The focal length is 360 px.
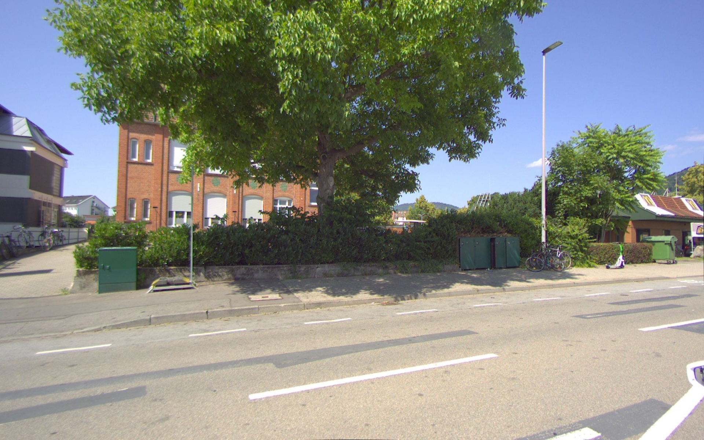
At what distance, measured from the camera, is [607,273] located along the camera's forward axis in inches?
517

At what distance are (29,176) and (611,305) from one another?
1375 inches

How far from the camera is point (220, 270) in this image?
10.2 metres

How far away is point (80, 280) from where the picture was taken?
8.88 m

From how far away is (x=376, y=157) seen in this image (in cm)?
1469

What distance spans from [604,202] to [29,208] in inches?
1465

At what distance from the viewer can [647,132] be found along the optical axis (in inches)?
740

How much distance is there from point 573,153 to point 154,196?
27.6 metres

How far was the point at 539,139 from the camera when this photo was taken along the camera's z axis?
15.4m

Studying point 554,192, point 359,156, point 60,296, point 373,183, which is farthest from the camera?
point 554,192

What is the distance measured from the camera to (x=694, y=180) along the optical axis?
55.0 m

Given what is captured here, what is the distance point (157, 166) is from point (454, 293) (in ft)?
84.7

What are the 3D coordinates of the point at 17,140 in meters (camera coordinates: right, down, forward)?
(-24.01, -5.61, 25.67)

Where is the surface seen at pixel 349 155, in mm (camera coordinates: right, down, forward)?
(-231, -2695, 14988)

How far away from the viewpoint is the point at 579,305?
762 cm

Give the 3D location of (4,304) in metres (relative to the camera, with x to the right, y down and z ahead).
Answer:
(-7.71, 1.73, 7.95)

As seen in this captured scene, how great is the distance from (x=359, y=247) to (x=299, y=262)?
2114 millimetres

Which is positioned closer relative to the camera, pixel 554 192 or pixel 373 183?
pixel 373 183

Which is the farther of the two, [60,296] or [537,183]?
[537,183]

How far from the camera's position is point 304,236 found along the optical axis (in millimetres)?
11373

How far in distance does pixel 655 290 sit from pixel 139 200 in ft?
98.4

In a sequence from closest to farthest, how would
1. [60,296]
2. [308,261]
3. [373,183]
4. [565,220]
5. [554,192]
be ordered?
[60,296], [308,261], [373,183], [565,220], [554,192]

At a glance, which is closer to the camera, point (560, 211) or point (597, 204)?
point (597, 204)
